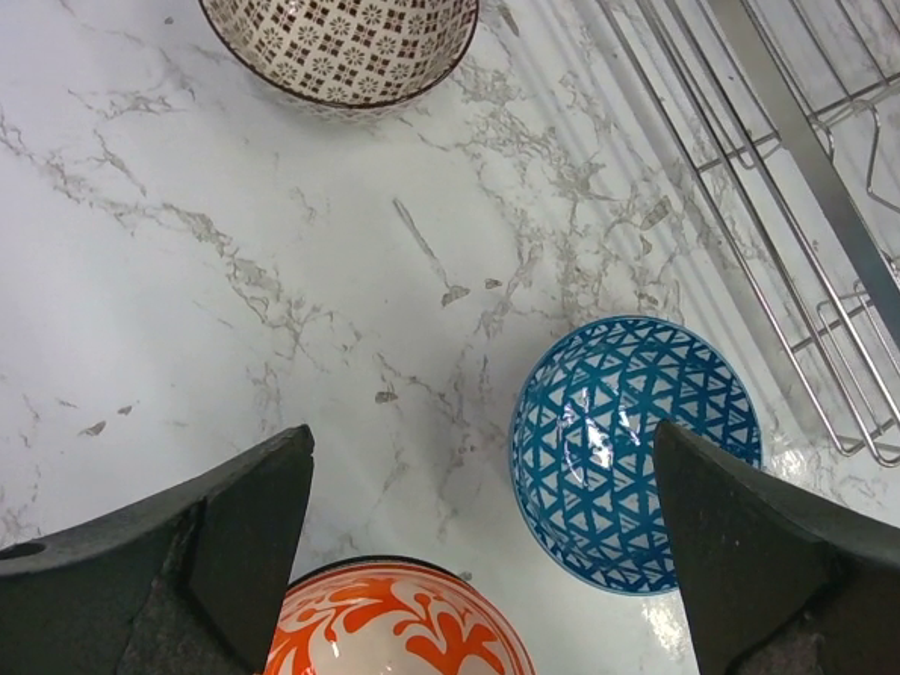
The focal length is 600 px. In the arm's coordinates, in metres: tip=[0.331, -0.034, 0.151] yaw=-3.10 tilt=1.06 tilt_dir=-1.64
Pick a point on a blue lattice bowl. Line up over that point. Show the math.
Blue lattice bowl: at (622, 374)
Going straight down, the gripper lands at: (430, 453)
Offset right in the image ≈ 0.093 m
Offset up in the image ≈ 0.038 m
Image right, in the arm's axes = (cos(yaw), sin(yaw)) = (cos(-3.10), sin(-3.10)) = (-0.999, -0.042)
Image up, in the arm's axes = (-sin(yaw), cos(yaw)) = (0.042, -0.999)
Move = offset right * image right + offset up * image up = 0.093 * (-0.999, -0.042) + 0.038 * (0.042, -0.999) = (-0.091, -0.042) m
Target = tip + move = (0.331, -0.034) + (-0.091, -0.042) = (0.240, -0.076) m
Length of the move = sqrt((-0.091)^2 + (-0.042)^2) = 0.100 m
Lined up to begin with (within 0.02 m)? 0.100 >= 0.02, so no
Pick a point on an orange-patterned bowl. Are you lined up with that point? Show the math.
Orange-patterned bowl: at (383, 639)
Going straight down, the gripper lands at: (430, 453)
Offset right in the image ≈ -0.021 m
Offset up in the image ≈ -0.076 m
Image right, in the arm's axes = (cos(yaw), sin(yaw)) = (cos(-3.10), sin(-3.10)) = (-0.999, -0.042)
Image up, in the arm's axes = (-sin(yaw), cos(yaw)) = (0.042, -0.999)
Move = offset right * image right + offset up * image up = -0.021 * (-0.999, -0.042) + (-0.076) * (0.042, -0.999) = (0.018, 0.077) m
Target = tip + move = (0.331, -0.034) + (0.018, 0.077) = (0.349, 0.043) m
Length of the move = sqrt(0.018^2 + 0.077^2) = 0.079 m
Lined up (within 0.02 m)? 0.079 >= 0.02, so no
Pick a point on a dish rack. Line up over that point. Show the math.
Dish rack: at (760, 71)
Going straight down, the gripper lands at: (430, 453)
Offset right in the image ≈ 0.118 m
Offset up in the image ≈ 0.145 m
Image right, in the arm's axes = (cos(yaw), sin(yaw)) = (cos(-3.10), sin(-3.10)) = (-0.999, -0.042)
Image up, in the arm's axes = (-sin(yaw), cos(yaw)) = (0.042, -0.999)
Move = offset right * image right + offset up * image up = 0.118 * (-0.999, -0.042) + 0.145 * (0.042, -0.999) = (-0.112, -0.150) m
Target = tip + move = (0.331, -0.034) + (-0.112, -0.150) = (0.219, -0.184) m
Length of the move = sqrt((-0.112)^2 + (-0.150)^2) = 0.187 m
Lined up to begin with (within 0.02 m)? 0.187 >= 0.02, so no
